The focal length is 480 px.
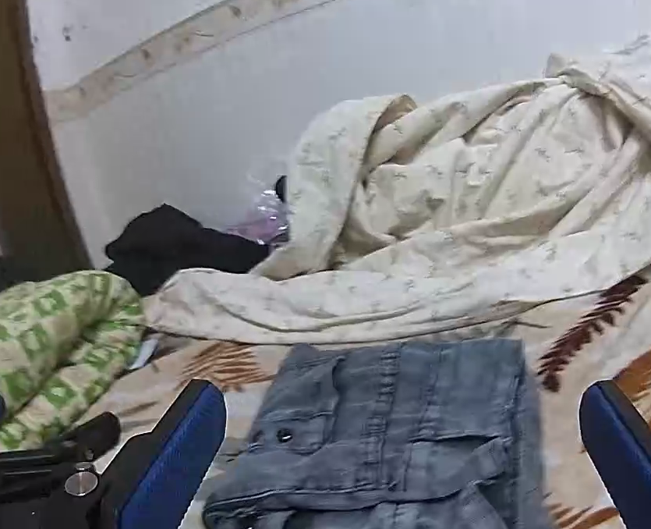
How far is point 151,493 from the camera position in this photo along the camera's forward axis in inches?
3.10

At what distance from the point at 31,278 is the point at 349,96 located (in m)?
1.01

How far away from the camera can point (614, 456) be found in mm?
82

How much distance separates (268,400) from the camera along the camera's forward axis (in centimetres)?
41.2

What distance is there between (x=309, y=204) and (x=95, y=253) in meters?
1.01

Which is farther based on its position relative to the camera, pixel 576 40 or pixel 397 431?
pixel 576 40

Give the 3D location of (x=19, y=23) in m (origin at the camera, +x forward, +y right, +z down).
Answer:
(1.109, -0.964, -0.705)

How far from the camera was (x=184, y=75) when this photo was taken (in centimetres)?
111.1

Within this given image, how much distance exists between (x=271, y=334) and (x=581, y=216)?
16.97 inches

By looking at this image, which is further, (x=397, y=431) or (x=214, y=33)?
(x=214, y=33)

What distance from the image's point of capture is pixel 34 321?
54.0 centimetres

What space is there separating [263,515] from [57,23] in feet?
5.10

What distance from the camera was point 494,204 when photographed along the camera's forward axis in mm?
618

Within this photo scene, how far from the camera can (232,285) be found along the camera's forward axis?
69.3 centimetres

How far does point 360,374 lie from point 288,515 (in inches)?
5.28

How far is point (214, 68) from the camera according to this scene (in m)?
1.07

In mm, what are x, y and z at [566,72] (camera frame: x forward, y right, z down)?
(623, 359, -294)

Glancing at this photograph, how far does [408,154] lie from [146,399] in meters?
0.50

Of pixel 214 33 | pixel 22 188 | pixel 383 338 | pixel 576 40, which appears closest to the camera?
pixel 383 338

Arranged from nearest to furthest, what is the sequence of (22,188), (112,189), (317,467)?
(317,467), (22,188), (112,189)

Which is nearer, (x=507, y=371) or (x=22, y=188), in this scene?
(x=507, y=371)

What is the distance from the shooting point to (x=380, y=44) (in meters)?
0.91

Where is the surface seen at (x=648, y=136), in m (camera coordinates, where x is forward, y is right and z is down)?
(0.495, 0.405, -0.163)
